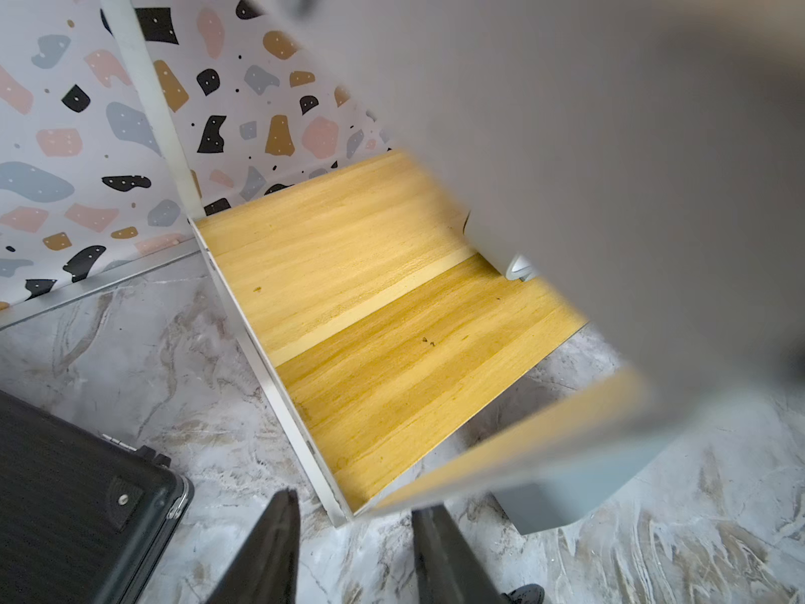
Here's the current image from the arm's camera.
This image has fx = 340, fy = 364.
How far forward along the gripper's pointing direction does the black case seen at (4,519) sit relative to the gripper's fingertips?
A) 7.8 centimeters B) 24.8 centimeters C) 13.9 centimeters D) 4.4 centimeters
A
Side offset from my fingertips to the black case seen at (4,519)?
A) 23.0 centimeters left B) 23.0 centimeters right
A
